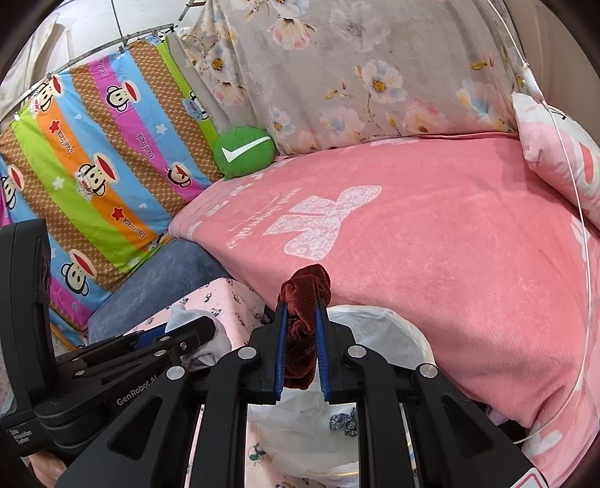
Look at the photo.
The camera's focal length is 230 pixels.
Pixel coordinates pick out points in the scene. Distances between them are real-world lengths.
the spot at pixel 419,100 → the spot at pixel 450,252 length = 59.9cm
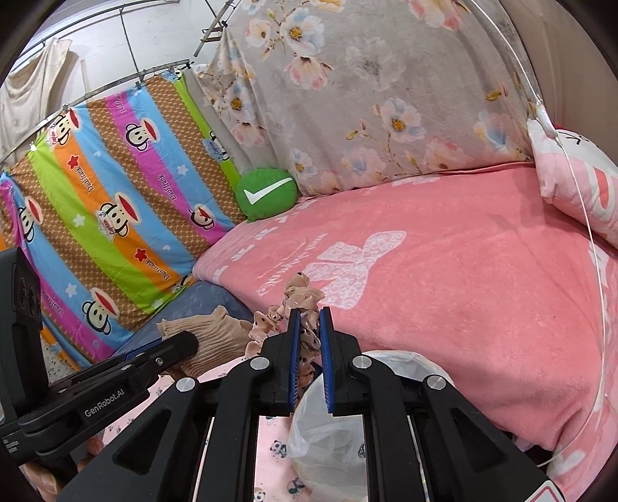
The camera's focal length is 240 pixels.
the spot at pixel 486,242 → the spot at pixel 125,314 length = 136.6cm
